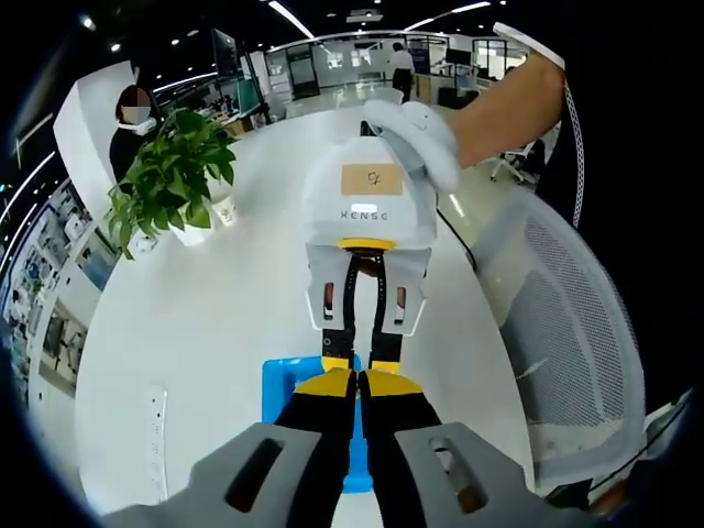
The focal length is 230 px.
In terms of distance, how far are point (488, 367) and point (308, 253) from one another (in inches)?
11.07

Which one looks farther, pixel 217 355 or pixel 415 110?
pixel 217 355

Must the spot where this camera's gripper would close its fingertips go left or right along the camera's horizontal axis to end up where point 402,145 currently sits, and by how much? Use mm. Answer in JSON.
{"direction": "right", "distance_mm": 18}

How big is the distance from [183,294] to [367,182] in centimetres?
51.8

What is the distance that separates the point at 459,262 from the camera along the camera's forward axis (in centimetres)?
38.3

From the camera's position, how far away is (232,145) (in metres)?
1.13

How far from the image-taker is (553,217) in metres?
0.23

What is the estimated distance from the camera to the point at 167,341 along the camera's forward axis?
337 mm

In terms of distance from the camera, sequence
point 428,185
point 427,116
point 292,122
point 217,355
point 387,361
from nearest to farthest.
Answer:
point 427,116 < point 428,185 < point 387,361 < point 217,355 < point 292,122

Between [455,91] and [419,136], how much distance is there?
5289mm

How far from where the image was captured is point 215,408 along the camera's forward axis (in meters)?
0.26

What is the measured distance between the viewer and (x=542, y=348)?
0.782 feet

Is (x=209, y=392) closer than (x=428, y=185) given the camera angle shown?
No

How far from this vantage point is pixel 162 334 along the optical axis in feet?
1.14

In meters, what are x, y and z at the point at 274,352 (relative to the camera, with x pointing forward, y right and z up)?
(0.317, -0.124, -0.132)

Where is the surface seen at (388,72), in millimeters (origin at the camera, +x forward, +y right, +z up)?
(4040, 756, 4529)

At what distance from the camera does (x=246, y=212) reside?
572 mm

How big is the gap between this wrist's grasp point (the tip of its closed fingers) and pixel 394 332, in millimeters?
49

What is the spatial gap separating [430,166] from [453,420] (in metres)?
0.29

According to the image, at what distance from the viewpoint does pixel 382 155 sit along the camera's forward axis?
0.310ft

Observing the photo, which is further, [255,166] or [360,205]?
[255,166]

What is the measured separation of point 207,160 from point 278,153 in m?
0.53

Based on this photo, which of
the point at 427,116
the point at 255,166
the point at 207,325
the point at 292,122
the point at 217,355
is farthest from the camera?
the point at 292,122

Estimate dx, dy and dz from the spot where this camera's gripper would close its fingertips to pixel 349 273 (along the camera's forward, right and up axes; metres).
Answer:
(0.046, -0.009, 0.053)

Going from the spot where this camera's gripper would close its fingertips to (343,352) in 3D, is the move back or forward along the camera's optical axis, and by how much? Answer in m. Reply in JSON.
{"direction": "forward", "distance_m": 0.044}

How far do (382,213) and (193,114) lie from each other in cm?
55.5

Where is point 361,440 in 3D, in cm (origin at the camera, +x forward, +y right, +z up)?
(22.4, 0.6, -21.4)
